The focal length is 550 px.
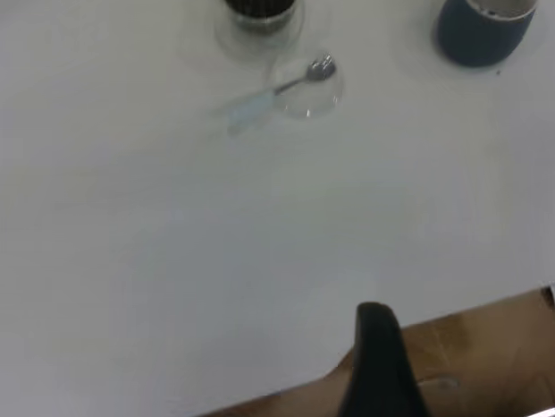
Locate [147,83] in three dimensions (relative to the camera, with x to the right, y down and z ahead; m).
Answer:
(-0.146, -0.140, 0.623)

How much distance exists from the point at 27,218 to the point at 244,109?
10.07 inches

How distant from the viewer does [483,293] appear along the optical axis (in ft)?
1.814

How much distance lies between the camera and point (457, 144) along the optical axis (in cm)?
59.9

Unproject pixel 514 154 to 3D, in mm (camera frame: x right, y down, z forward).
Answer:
(257, -59, 595)

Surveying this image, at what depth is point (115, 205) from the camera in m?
0.581

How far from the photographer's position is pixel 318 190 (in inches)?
23.05

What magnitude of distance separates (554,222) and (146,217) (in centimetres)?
42.7

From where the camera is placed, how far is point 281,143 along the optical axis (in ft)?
1.973

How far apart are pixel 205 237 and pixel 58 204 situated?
6.21 inches

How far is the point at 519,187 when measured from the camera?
0.584 m

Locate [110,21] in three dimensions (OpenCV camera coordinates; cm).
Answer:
(-19.3, -21.7, 64.6)

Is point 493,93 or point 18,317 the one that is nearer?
point 18,317

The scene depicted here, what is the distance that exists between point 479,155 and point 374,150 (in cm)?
11.3

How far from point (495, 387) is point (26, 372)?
461 millimetres

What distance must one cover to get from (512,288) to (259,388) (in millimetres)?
273

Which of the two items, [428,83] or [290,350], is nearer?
[290,350]

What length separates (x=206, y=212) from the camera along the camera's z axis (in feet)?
1.901

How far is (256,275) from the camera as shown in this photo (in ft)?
1.837

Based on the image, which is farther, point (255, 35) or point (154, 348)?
point (255, 35)

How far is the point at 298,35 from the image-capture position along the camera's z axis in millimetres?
634
